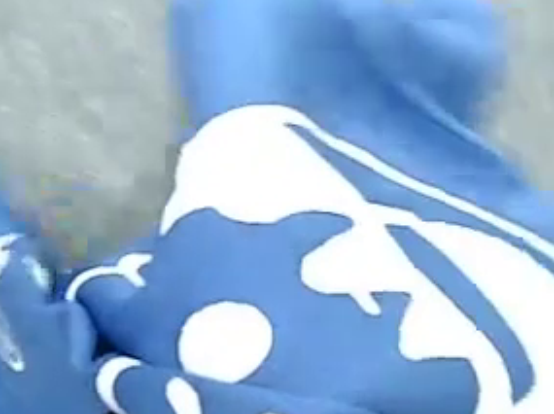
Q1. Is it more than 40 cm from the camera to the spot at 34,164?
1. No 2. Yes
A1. 1

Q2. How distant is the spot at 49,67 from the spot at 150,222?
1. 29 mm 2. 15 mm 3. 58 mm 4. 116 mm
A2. 3

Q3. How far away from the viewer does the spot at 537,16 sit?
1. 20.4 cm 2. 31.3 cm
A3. 2

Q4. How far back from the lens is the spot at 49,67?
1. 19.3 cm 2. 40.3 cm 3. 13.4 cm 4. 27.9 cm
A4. 4

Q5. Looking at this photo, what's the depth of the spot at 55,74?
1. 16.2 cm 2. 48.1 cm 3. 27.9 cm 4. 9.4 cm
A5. 3

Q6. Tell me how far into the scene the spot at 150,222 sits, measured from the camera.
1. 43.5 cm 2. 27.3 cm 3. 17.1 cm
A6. 2

